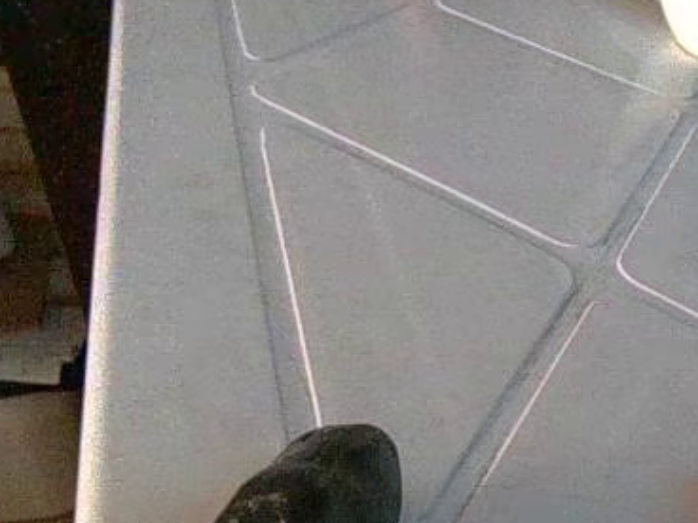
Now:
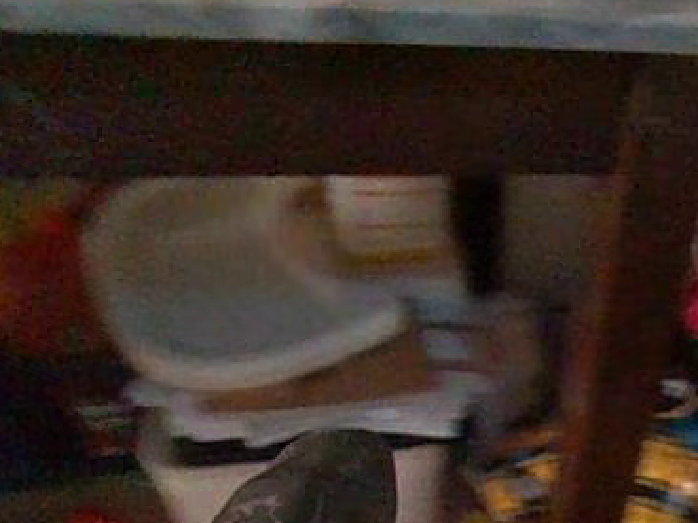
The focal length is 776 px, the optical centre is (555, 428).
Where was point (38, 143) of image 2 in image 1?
out of view
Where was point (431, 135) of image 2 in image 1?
out of view
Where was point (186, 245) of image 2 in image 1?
out of view
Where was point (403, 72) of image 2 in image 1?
out of view
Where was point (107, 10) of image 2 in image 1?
out of view
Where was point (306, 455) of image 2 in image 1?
on the gripper
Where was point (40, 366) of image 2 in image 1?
out of view
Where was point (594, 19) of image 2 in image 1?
out of view
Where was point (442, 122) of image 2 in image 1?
out of view
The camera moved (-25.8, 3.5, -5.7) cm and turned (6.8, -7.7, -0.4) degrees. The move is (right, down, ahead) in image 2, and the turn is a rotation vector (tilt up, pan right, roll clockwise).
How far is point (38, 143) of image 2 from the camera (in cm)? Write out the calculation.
Match in image 1: out of view, so can't triangulate
Estimated depth ≈ 36.0 cm
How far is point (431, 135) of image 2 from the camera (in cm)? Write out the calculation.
Match in image 1: out of view, so can't triangulate
Estimated depth ≈ 41.1 cm
